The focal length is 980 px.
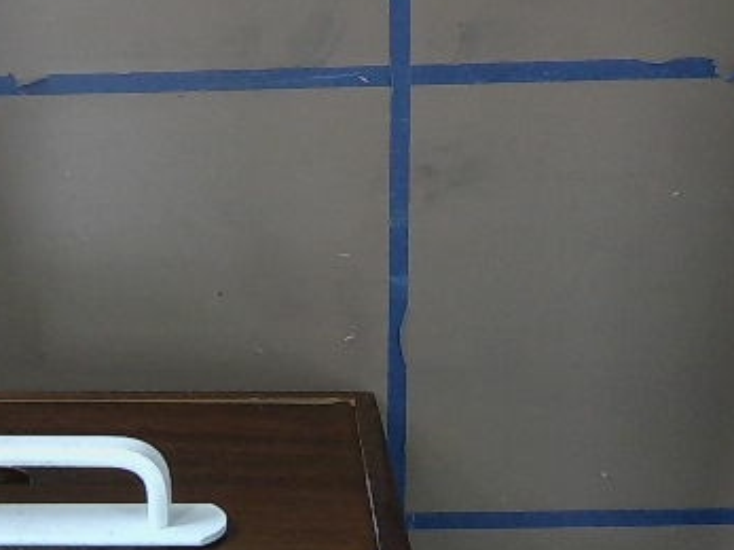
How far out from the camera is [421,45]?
0.480 meters

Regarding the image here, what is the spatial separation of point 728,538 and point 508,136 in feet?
0.835

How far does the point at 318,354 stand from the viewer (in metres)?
0.514

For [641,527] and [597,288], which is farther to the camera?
[641,527]

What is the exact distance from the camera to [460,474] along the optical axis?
53.4 centimetres

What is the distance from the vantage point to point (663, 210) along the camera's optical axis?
0.507m

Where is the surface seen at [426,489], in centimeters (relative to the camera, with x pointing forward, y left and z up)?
(53.5, -3.2, -11.6)

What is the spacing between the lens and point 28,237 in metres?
0.491

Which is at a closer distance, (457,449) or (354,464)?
(354,464)

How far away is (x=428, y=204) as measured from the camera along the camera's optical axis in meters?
0.498

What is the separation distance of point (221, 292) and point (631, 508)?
0.251m

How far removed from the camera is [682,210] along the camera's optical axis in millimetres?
507

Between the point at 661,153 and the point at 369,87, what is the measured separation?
0.149m

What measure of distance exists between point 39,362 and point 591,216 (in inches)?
11.66

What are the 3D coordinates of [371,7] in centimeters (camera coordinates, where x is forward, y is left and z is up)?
(47.4, -0.2, 13.0)

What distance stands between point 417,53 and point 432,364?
0.526ft

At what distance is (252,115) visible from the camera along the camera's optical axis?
48.3 cm

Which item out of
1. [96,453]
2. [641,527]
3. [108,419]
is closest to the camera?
[96,453]

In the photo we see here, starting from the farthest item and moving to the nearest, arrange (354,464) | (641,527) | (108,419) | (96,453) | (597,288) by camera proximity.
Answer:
(641,527) > (597,288) > (108,419) > (354,464) > (96,453)

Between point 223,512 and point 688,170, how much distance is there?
0.288 m

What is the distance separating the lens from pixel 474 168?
496mm

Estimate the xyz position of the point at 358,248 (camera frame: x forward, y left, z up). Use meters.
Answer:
(0.502, 0.005, 0.014)

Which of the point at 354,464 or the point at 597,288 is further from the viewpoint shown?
the point at 597,288
